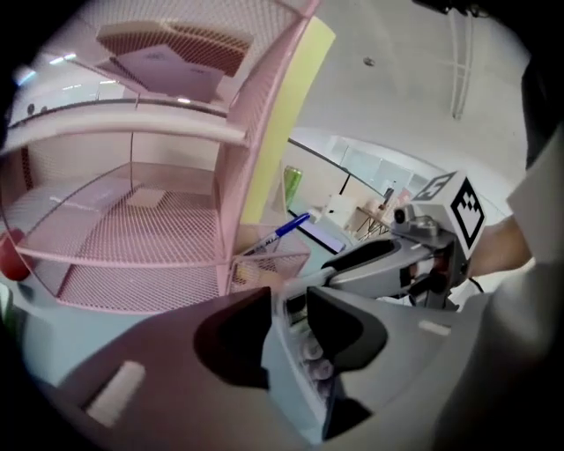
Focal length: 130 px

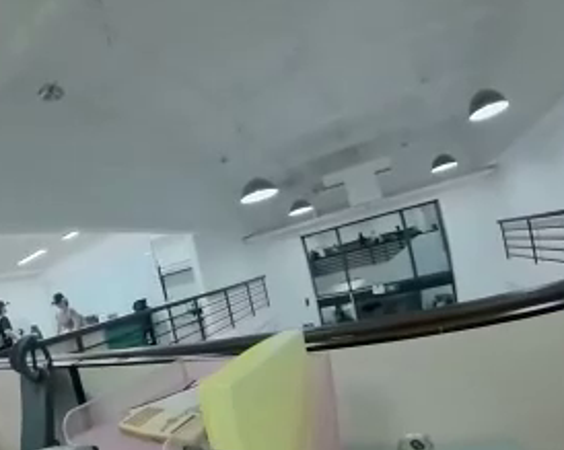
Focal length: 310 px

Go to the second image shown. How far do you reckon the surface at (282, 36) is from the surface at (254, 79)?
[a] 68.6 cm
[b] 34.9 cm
[a]
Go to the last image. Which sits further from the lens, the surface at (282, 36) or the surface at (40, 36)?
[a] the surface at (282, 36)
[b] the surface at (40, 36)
[a]
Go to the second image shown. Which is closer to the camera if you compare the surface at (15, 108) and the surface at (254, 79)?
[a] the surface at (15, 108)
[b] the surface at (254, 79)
[a]
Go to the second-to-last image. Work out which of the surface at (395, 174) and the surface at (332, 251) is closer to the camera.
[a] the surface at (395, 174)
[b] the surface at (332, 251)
[b]
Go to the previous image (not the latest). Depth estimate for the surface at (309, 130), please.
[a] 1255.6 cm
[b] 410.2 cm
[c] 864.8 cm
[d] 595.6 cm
[b]
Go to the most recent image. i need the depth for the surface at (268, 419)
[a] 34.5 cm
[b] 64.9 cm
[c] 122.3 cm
[a]
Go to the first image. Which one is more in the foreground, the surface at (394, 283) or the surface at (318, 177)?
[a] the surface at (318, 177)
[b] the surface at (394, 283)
[b]
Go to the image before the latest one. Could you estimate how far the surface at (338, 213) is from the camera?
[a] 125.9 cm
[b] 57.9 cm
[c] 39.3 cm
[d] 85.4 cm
[d]
